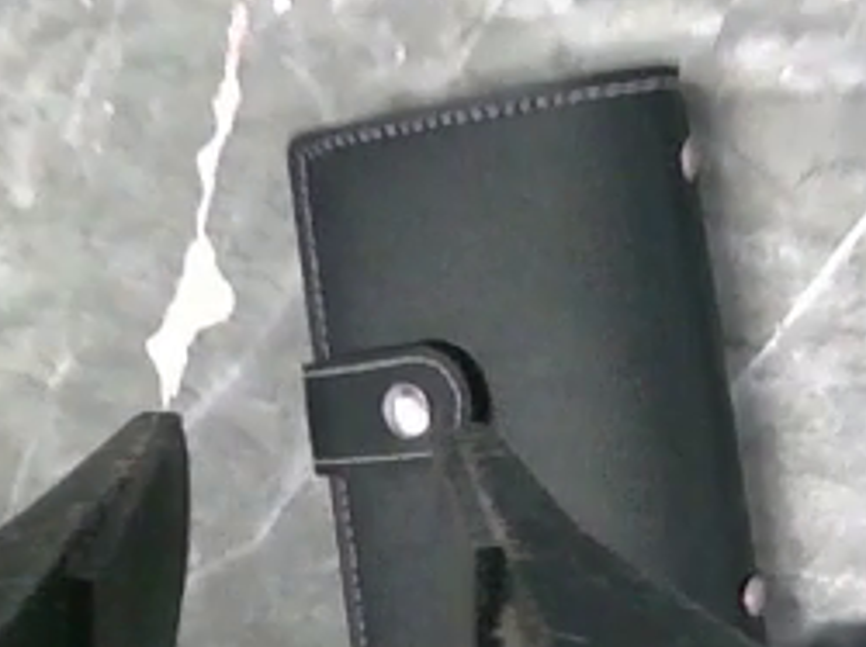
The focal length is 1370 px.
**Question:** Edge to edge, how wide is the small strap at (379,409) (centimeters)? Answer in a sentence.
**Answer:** The small strap at (379,409) is approximately 2.0 centimeters in width.

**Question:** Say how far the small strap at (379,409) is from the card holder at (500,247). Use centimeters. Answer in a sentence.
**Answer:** A straight line from the small strap at (379,409) to the card holder at (500,247) would be 3.7 centimeters long.

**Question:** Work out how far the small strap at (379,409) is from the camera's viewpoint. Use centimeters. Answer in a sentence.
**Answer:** From the lens, the small strap at (379,409) is about 24.4 centimeters away.

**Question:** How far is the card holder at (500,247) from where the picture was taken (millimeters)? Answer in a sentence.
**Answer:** The camera sees the card holder at (500,247) at a depth of 233 millimeters.

